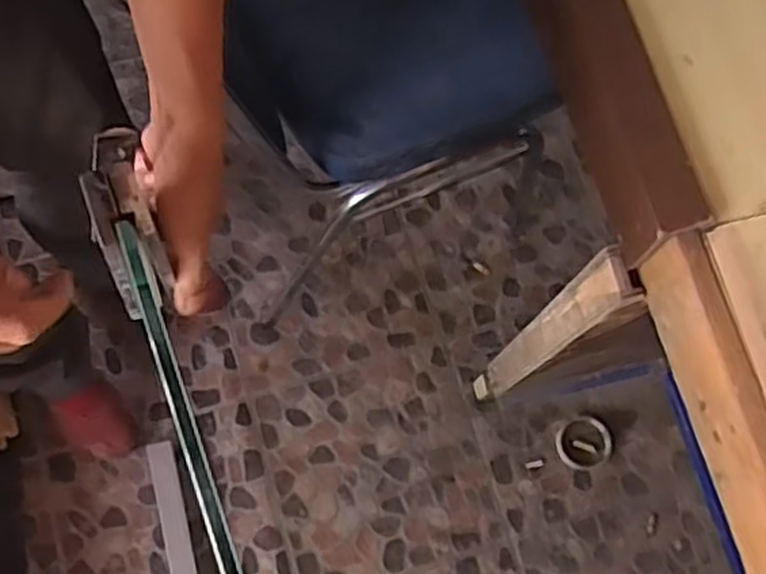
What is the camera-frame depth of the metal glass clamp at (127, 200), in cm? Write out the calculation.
Edges: (97, 134), (142, 317)
True size parallel to the image plane ~ 11.4 cm
Size in the image = sqrt((142 - 97)**2 + (317 - 134)**2) = 188 px
Focal length ~ 800 px
Distance from the camera = focal length * true size / size in the image = 800 * 11.4 / 188 = 48.5 cm
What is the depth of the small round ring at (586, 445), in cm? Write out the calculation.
Edges: (554, 442), (613, 442)
True size parallel to the image plane ~ 9.4 cm
Size in the image = 613 - 554 = 59 px
Distance from the camera = focal length * true size / size in the image = 800 * 9.4 / 59 = 127.5 cm
